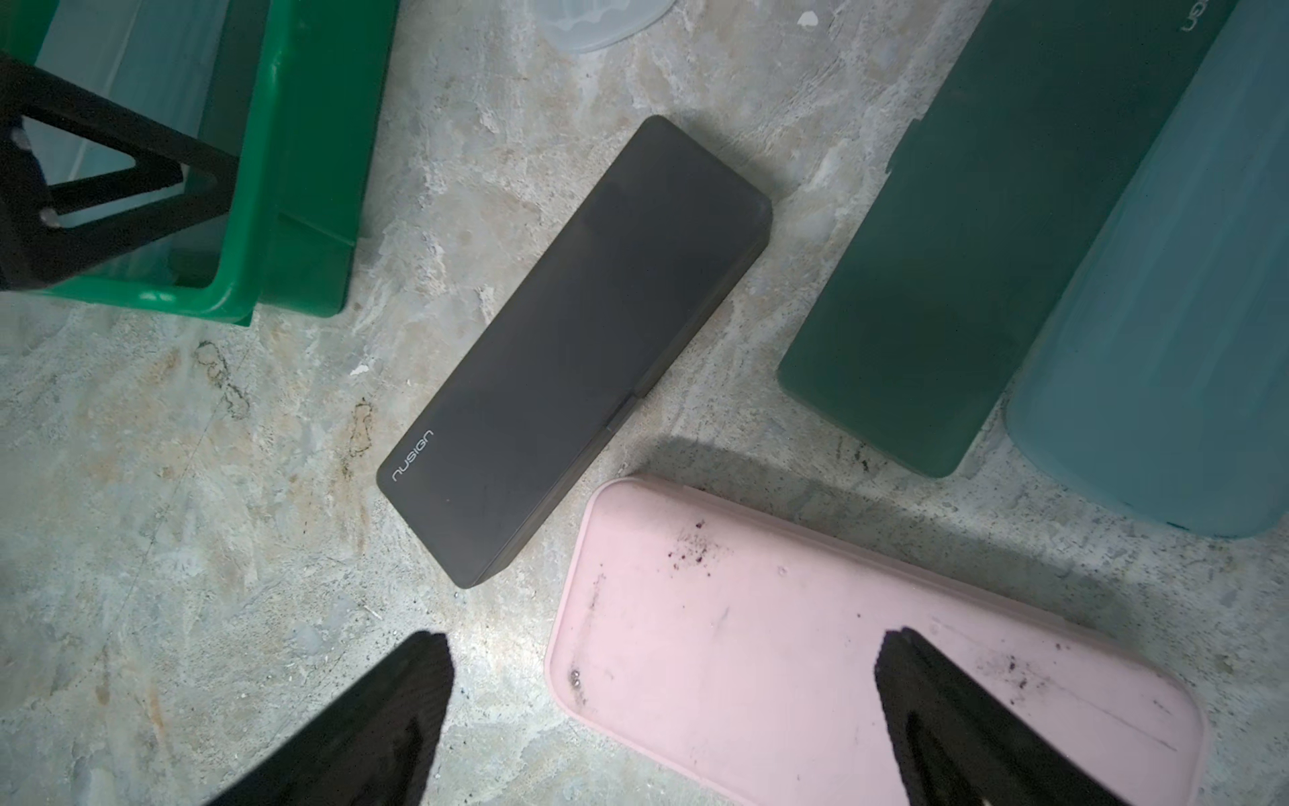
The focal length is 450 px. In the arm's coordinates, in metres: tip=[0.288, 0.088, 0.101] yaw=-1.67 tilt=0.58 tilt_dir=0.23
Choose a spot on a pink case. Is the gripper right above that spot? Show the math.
Pink case: pixel (727, 616)
Spot straight below the gripper: (691, 566)
Offset right in the image: about 0.014 m
Offset up in the image: about -0.016 m
Image right, in the arm's axes = (cos(yaw), sin(yaw)) = (cos(-1.67), sin(-1.67)) = (-0.099, -0.995)
Image up, in the arm's axes = (-sin(yaw), cos(yaw)) = (0.995, -0.099)
Move = offset right * image right + offset up * image up = 0.014 * (-0.099, -0.995) + (-0.016) * (0.995, -0.099) = (-0.017, -0.012) m
Goal = tip + move = (0.288, 0.088) + (-0.017, -0.012) = (0.271, 0.076) m
Length of the move = sqrt((-0.017)^2 + (-0.012)^2) = 0.021 m
Lined up (within 0.02 m)? 0.021 >= 0.02, so no
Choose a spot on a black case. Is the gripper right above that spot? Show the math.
Black case: pixel (664, 236)
Spot straight below the gripper: (691, 566)
Offset right in the image: about -0.012 m
Offset up in the image: about 0.120 m
Image right, in the arm's axes = (cos(yaw), sin(yaw)) = (cos(-1.67), sin(-1.67)) = (-0.099, -0.995)
Image up, in the arm's axes = (-sin(yaw), cos(yaw)) = (0.995, -0.099)
Move = offset right * image right + offset up * image up = -0.012 * (-0.099, -0.995) + 0.120 * (0.995, -0.099) = (0.121, 0.000) m
Goal = tip + move = (0.288, 0.088) + (0.121, 0.000) = (0.409, 0.088) m
Length of the move = sqrt(0.121^2 + 0.000^2) = 0.121 m
Lined up (within 0.02 m)? 0.121 >= 0.02, so no
